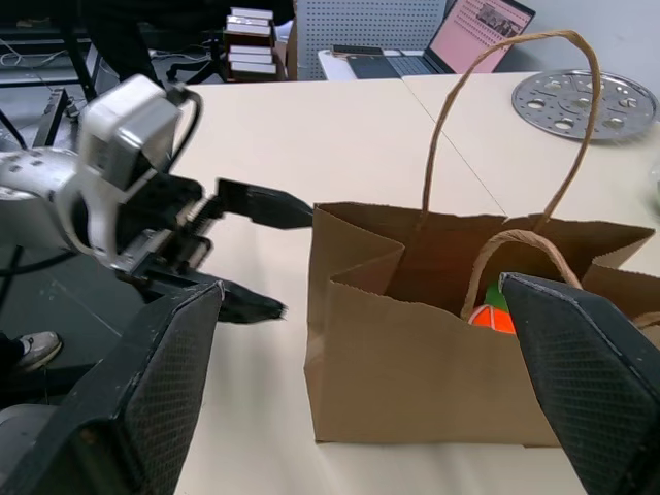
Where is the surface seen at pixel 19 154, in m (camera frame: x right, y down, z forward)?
(-0.194, -0.058, 0.261)

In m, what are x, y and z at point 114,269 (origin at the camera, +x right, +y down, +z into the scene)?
(-0.115, 0.014, 0.227)

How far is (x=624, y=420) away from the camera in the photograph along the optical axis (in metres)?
0.062

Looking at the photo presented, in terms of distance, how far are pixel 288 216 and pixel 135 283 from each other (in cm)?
10.1

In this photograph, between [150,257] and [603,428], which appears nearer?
[603,428]

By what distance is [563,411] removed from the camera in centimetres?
7.7

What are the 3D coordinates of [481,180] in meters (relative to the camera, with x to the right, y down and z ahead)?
(0.211, -0.084, 0.532)

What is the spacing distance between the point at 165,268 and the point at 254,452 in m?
0.150

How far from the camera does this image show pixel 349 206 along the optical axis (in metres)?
0.226

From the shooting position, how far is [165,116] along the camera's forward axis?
195 mm

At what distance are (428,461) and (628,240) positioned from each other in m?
0.195

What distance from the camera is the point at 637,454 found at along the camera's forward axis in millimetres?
59

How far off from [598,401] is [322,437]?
0.765 ft

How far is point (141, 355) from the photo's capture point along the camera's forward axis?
0.213ft

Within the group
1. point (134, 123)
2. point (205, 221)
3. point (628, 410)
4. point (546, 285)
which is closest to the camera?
point (628, 410)

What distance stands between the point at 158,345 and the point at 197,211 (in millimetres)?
217

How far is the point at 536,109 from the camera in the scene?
2.201ft

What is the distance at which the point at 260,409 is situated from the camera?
30.5cm

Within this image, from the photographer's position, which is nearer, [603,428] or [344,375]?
[603,428]

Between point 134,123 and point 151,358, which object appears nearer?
point 151,358

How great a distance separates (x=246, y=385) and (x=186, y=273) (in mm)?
127

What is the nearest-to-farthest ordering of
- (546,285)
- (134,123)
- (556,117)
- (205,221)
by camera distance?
1. (546,285)
2. (134,123)
3. (205,221)
4. (556,117)

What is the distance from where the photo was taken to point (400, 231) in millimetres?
235
